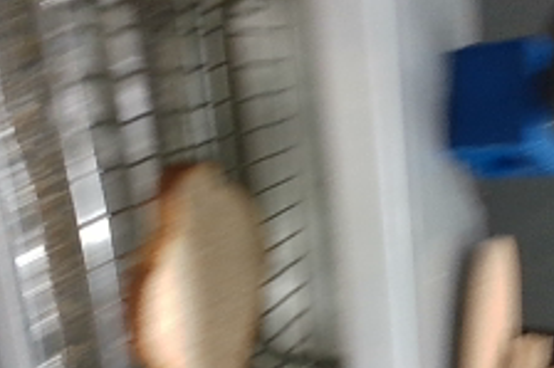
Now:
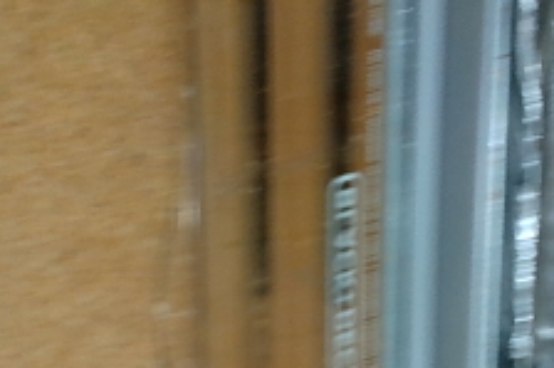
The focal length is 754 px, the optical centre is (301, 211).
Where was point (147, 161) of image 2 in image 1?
out of view
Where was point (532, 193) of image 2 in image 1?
[33, 233]
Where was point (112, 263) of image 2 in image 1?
out of view
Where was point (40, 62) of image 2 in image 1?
out of view
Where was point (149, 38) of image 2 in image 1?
out of view
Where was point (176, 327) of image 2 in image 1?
out of view
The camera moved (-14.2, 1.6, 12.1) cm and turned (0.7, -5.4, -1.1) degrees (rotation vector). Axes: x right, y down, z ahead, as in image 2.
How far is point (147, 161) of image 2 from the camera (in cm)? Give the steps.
In image 1: out of view, so can't triangulate
Depth ≈ 20.0 cm
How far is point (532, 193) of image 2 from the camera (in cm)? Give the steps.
In image 1: (33, 233)
Lens distortion: small
With the camera's turn undone = (33, 233) rotated by (-0.7, 5.4, 1.1) degrees = (110, 237)
Parallax in x = 110 - 532 = -422 px
Pixels from centre = 110 - 301 = -191 px
Depth = (focal length * move right - pixels from centre * move ahead) / parallax = (754 * (-14.2) - (-191) * 12.1) / (-422) = (-10706.8 - (-2311.1)) / (-422) = -8395.7 / (-422) = 19.9 cm
